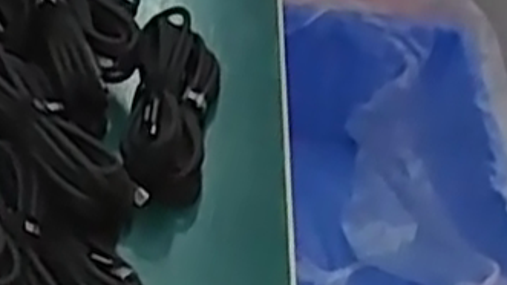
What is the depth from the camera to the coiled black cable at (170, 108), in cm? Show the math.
Opposite edges: (181, 6), (147, 203)
Real span across the view ≈ 10.3 cm
Span in the image = √((181 − 147)² + (203 − 6)²) = 200 px
Focal length ≈ 1000 px
Distance = focal length × real span / span in the image = 1000 × 10.3 / 200 = 51.5 cm
